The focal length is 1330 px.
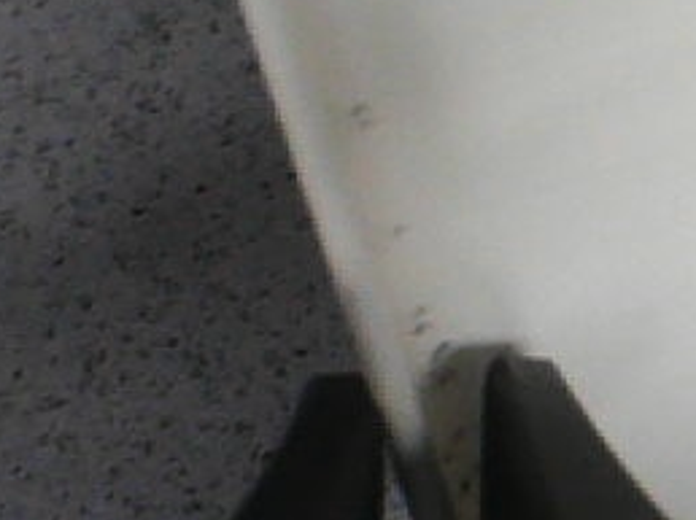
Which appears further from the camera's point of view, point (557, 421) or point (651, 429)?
point (651, 429)

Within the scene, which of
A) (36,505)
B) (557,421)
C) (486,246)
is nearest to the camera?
(557,421)

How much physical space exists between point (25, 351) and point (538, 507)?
0.664 feet

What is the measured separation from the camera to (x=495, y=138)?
12.8 cm

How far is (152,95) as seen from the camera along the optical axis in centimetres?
28.1

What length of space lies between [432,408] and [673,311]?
26 mm

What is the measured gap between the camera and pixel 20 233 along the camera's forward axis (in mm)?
279

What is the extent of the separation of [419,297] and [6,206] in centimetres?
16.8

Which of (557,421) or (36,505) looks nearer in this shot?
(557,421)

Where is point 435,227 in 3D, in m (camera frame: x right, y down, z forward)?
(0.009, -0.003, 0.130)

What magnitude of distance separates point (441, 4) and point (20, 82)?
6.80 inches

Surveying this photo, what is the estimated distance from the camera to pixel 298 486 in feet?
0.309

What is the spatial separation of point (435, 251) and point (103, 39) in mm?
168

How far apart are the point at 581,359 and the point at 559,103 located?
1.04 inches

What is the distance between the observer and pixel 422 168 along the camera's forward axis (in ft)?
0.422

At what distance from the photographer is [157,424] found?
0.921ft

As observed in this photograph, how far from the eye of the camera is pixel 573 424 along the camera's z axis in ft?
0.338

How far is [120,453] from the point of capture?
280mm

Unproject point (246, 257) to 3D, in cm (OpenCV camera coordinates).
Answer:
(-2.1, -0.1, 28.4)

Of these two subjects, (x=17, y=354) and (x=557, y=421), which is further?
(x=17, y=354)

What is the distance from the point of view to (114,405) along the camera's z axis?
28.0cm

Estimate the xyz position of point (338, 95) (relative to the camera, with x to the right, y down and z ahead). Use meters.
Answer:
(-0.001, -0.016, 0.127)

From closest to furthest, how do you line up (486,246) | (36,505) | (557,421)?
(557,421) < (486,246) < (36,505)
